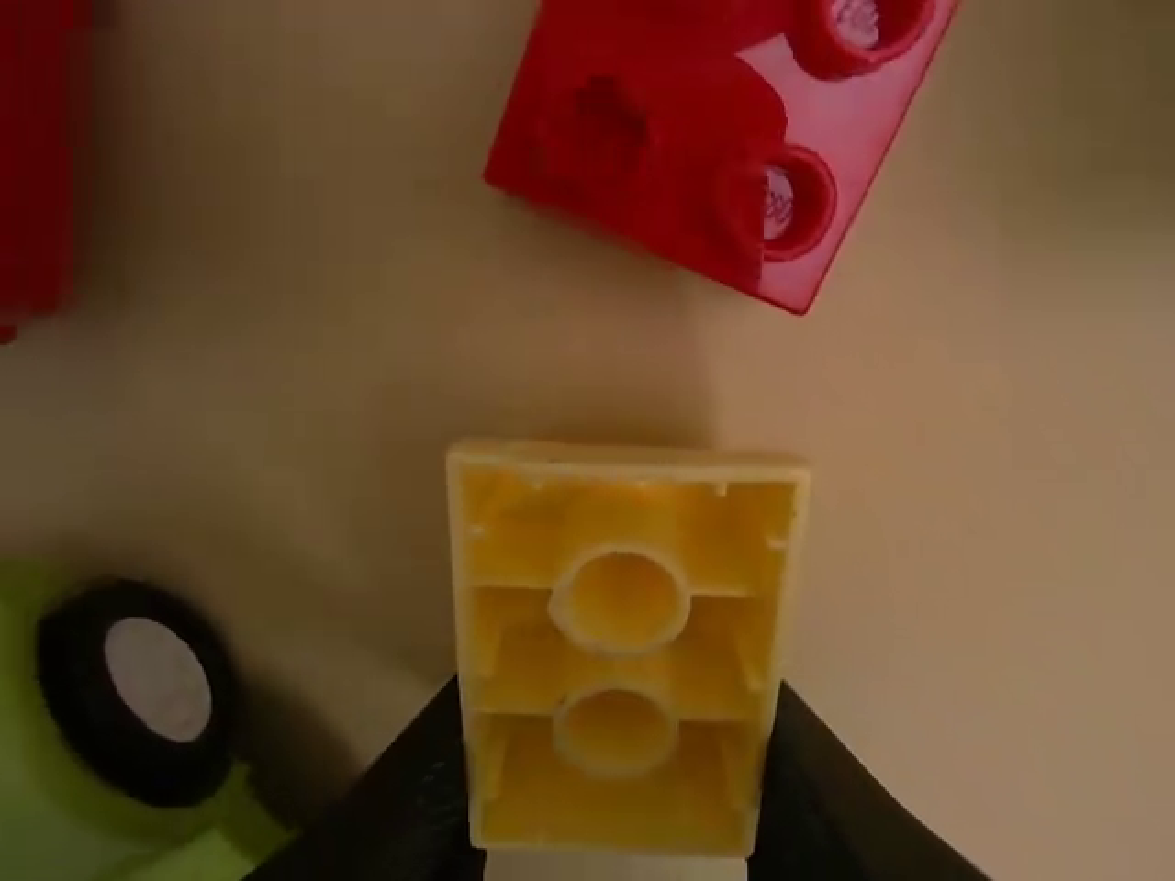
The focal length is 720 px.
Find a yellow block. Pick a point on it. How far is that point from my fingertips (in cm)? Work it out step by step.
Where the fingertips would meet: pixel (606, 707), depth ≈ 9.5 cm
Yellow block: pixel (626, 667), depth ≈ 7.7 cm
Ahead = object depth - fingertip depth = 7.7 - 9.5 = -1.8 cm
Right of the fingertips ≈ 0.2 cm
Down from the fingertips ≈ -1.1 cm
Total distance = sqrt(ahead^2 + right^2 + down^2) = sqrt((-1.8)^2 + 0.2^2 + (-1.1)^2) = 2.1 cm
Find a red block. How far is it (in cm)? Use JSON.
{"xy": [716, 140], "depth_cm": 6.2}
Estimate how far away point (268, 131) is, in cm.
7.9
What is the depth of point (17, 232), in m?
0.065
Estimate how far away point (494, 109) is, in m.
0.078
